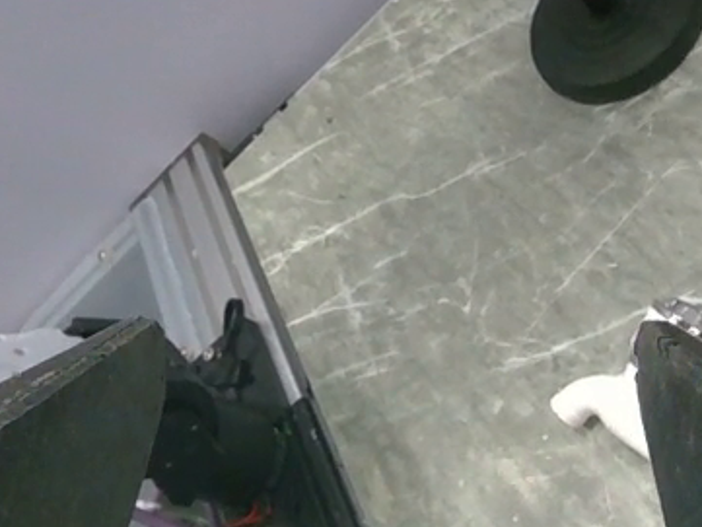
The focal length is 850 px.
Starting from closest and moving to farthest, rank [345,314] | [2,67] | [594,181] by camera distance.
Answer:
1. [594,181]
2. [345,314]
3. [2,67]

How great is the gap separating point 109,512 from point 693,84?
0.420 m

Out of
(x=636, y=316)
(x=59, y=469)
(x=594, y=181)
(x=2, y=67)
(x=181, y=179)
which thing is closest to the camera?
(x=59, y=469)

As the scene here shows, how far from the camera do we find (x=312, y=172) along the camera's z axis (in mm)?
635

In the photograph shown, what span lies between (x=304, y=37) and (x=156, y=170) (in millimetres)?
172

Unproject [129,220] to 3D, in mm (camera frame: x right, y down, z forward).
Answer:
(-192, -38, 757)

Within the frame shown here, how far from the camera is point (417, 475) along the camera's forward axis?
48.5cm

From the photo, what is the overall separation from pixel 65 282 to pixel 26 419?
2.362 ft

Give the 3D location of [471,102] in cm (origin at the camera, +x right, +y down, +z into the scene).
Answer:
(8.1, -10.8, 55.6)

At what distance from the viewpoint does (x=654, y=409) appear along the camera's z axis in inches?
5.23

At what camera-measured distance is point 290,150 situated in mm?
659

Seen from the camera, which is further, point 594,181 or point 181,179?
point 181,179

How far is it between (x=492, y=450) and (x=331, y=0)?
1.292ft

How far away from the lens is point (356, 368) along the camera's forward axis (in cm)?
54.0

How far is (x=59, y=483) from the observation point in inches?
4.44

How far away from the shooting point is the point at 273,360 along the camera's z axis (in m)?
0.579

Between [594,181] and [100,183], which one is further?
[100,183]

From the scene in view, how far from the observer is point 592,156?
48.1 cm

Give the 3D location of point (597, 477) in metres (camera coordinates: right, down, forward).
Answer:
(0.124, 0.106, 0.416)

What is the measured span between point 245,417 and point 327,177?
19.0 cm

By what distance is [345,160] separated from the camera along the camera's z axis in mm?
616

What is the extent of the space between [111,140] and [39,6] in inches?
5.14

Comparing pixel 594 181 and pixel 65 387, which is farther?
pixel 594 181
